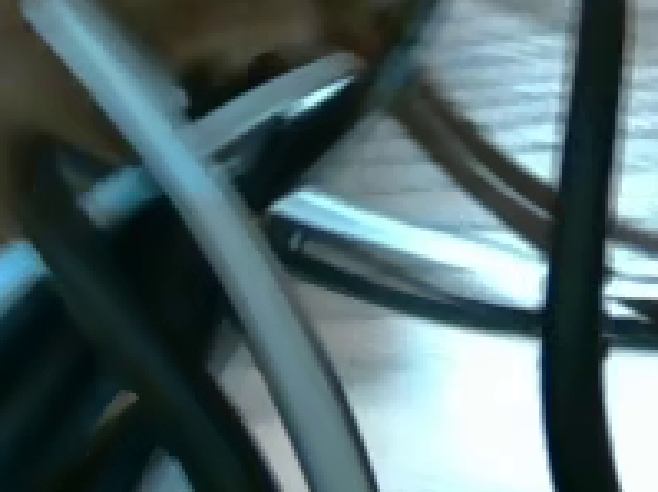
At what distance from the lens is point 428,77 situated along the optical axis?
0.19m

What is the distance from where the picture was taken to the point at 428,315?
210 millimetres

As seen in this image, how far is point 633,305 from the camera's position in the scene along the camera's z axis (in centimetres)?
19.8

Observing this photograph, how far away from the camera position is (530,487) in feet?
0.74

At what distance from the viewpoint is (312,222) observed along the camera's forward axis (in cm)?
20.6

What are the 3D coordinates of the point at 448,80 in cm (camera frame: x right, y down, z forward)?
(2.1, -2.9, 18.6)

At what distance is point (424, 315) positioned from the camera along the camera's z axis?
21.0 cm

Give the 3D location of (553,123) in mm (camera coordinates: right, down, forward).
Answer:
(39, -21, 185)

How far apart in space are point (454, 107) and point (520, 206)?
0.073 feet

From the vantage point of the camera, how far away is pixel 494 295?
0.671 ft

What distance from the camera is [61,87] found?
204mm

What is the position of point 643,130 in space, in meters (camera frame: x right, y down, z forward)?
(0.054, -0.020, 0.182)

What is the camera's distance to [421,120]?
0.19 m

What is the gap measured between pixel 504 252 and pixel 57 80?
0.295ft
